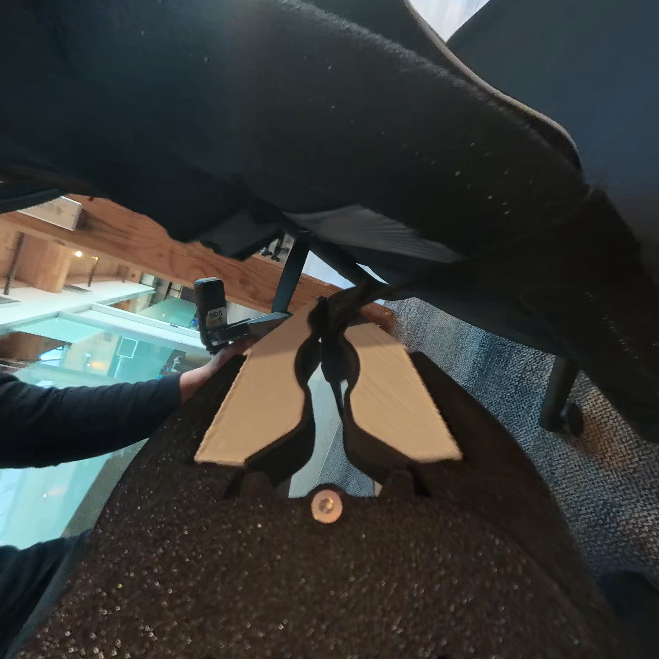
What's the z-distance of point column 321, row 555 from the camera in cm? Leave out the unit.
4.5
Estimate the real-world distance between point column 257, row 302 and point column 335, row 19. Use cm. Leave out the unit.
89.0
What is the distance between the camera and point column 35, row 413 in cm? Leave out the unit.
37.5
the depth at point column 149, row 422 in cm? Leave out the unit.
41.6
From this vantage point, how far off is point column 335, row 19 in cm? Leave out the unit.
9.0
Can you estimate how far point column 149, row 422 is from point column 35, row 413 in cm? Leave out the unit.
13.7
